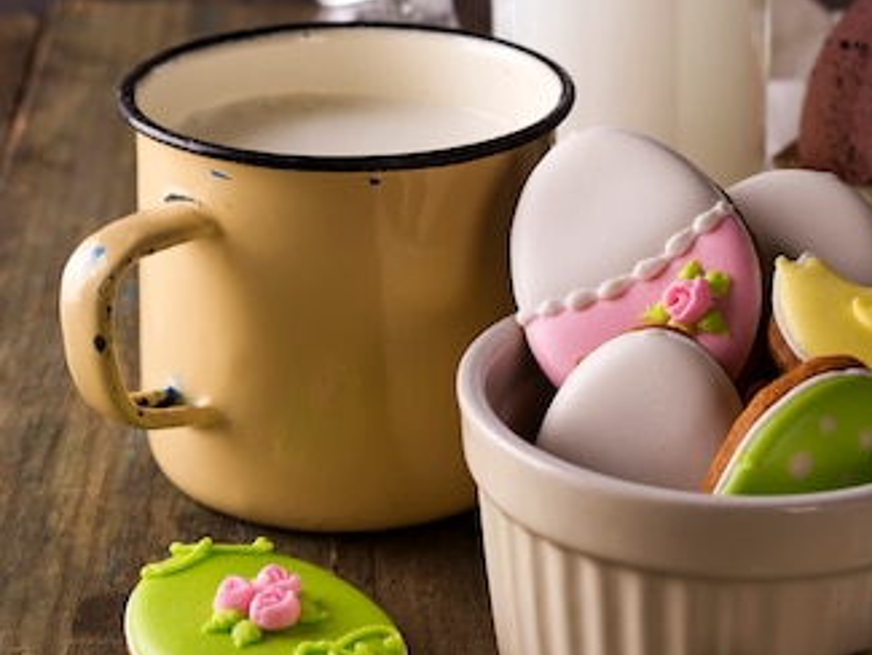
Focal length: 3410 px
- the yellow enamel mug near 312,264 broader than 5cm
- Yes
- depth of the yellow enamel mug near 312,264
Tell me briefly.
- It's about 63.1cm away.
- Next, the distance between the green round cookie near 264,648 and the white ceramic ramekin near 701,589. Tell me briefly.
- ~8.2cm
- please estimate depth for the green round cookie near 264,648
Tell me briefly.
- I'd estimate 58.4cm.
